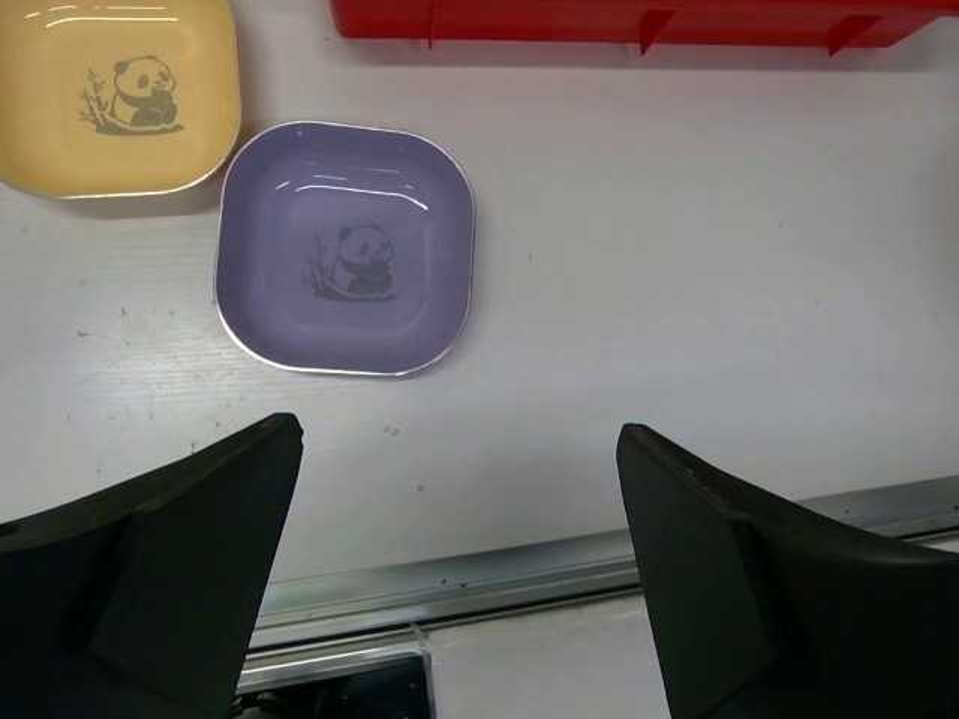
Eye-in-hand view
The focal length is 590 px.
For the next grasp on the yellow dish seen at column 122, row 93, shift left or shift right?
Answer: The answer is left.
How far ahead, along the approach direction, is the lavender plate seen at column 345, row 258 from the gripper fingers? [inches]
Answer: Roughly 8.0in ahead of the tips.
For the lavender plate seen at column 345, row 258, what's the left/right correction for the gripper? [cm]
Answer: Something like 8.0cm to the left.
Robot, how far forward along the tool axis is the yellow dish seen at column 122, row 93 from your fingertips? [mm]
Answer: Approximately 264mm.
